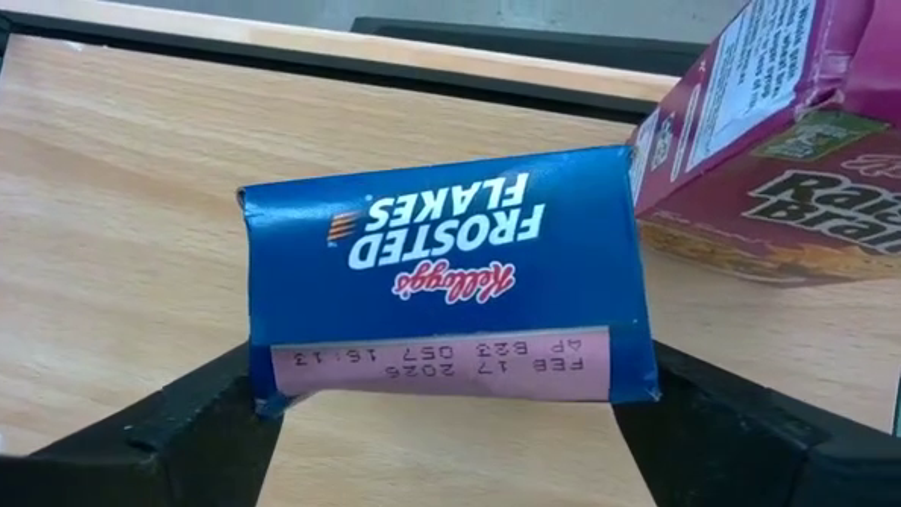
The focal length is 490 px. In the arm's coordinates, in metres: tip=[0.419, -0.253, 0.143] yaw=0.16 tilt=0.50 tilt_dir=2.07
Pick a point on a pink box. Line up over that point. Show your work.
Pink box: pixel (780, 152)
Spot straight below the gripper: (458, 358)
Error right in the picture ≈ 0.063 m
Error up in the picture ≈ 0.040 m
Picture right, in the arm's axes = (cos(yaw), sin(yaw)) = (cos(0.16), sin(0.16)) = (0.987, 0.159)
Picture up, in the arm's axes = (-sin(yaw), cos(yaw)) = (-0.159, 0.987)
Move = error right × picture right + error up × picture up = 0.063 × (0.987, 0.159) + 0.040 × (-0.159, 0.987) = (0.056, 0.049) m
Target = tip + move = (0.419, -0.253) + (0.056, 0.049) = (0.475, -0.204) m
Length of the move = √(0.056² + 0.049²) = 0.074 m
Lined up before moving (within 0.02 m)? 0.074 ≥ 0.02, so no
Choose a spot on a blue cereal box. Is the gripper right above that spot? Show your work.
Blue cereal box: pixel (442, 289)
Spot straight below the gripper: (458, 358)
Error right in the picture ≈ 0.001 m
Error up in the picture ≈ 0.012 m
Picture right, in the arm's axes = (cos(yaw), sin(yaw)) = (cos(0.16), sin(0.16)) = (0.987, 0.159)
Picture up, in the arm's axes = (-sin(yaw), cos(yaw)) = (-0.159, 0.987)
Move = error right × picture right + error up × picture up = 0.001 × (0.987, 0.159) + 0.012 × (-0.159, 0.987) = (-0.001, 0.012) m
Target = tip + move = (0.419, -0.253) + (-0.001, 0.012) = (0.418, -0.241) m
Length of the move = √((-0.001)² + 0.012²) = 0.012 m
Lined up (within 0.02 m)? 0.012 < 0.02, so yes
